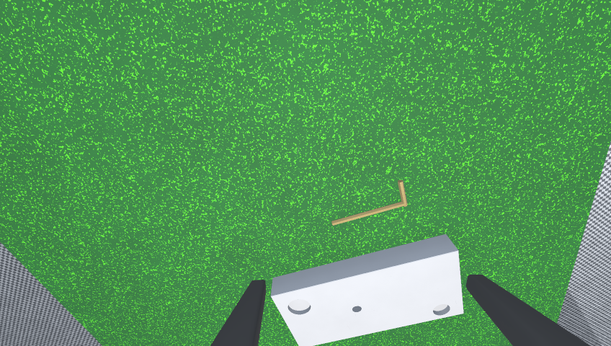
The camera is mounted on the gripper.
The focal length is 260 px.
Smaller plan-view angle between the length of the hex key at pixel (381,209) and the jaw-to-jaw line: 18 degrees
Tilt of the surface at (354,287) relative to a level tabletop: 0 degrees
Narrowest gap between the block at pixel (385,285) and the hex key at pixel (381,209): 5 cm
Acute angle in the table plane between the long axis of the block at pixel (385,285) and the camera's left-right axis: 18 degrees
